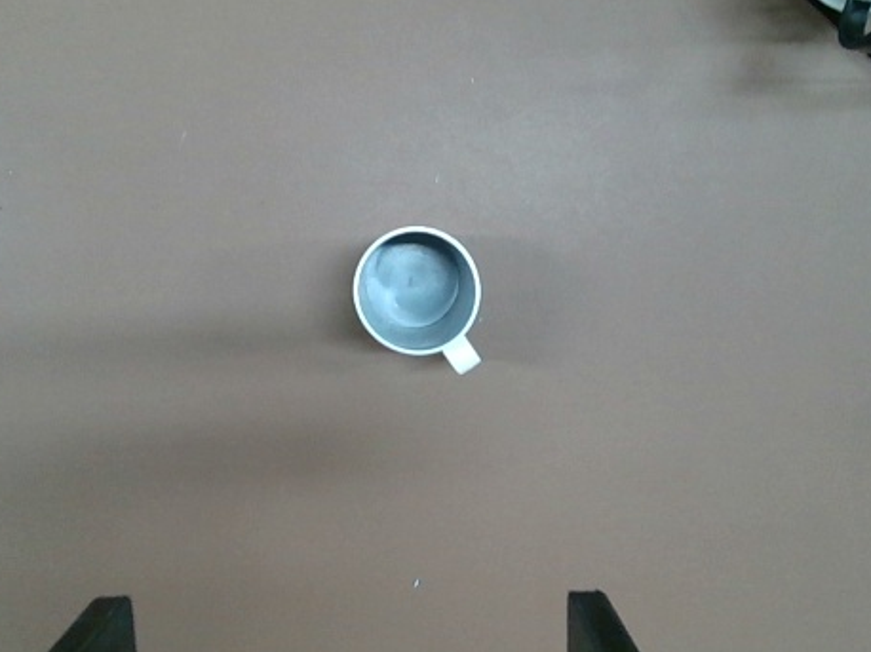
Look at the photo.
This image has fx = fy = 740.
Query: from the fingertips, is the cup @ (417, 276) under 20 centimetres away
Result: nope
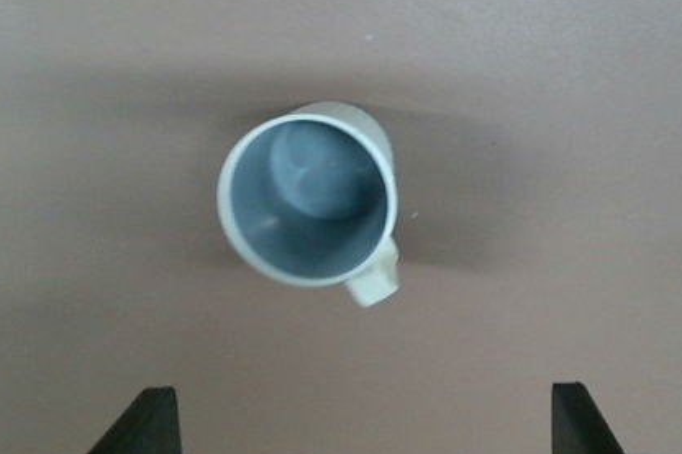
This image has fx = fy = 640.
Query: from the fingertips, is the cup @ (309, 189) under 10 centimetres away
Result: nope
